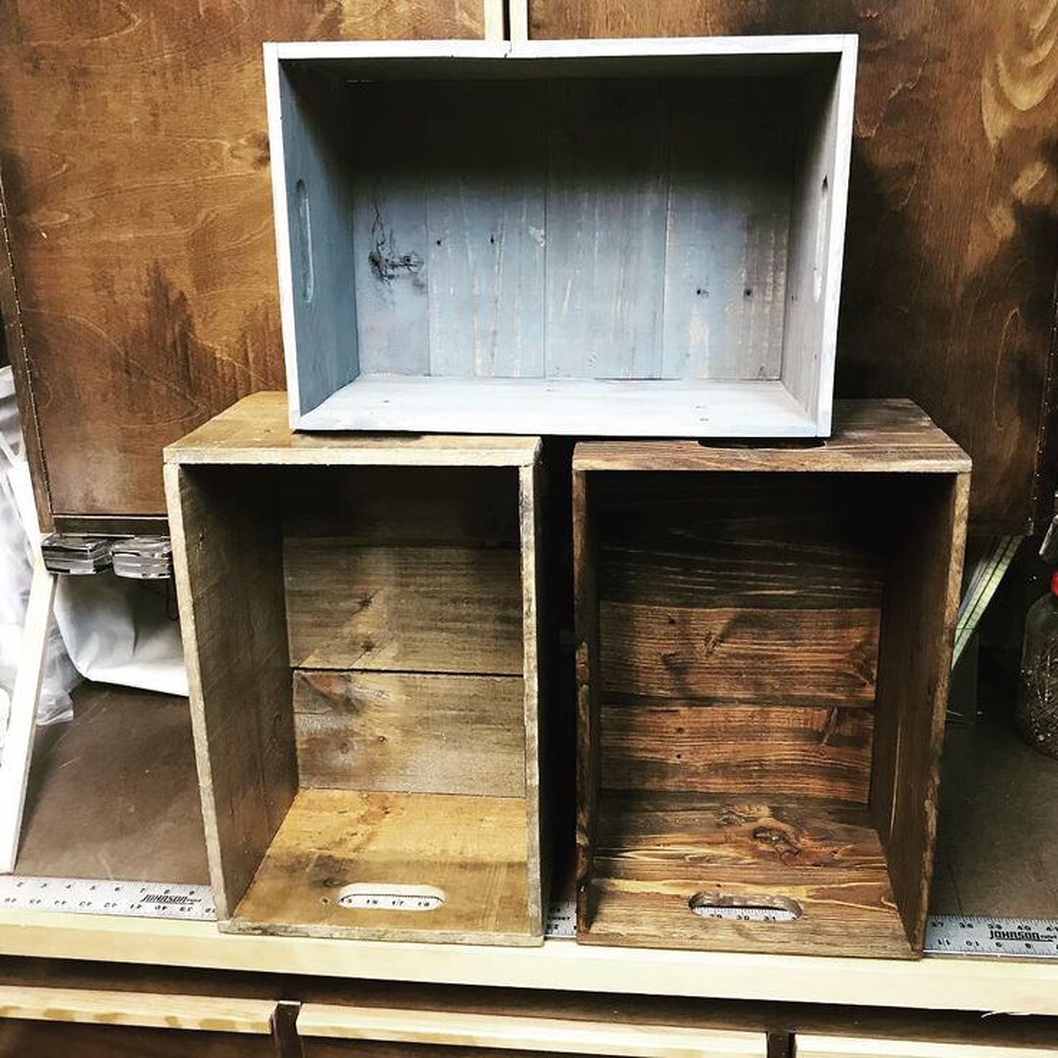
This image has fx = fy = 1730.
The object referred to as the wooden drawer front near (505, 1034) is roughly 0.41 meters long.
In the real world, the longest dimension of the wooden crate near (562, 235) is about 0.51 meters.
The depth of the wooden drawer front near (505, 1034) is 1.51 meters.
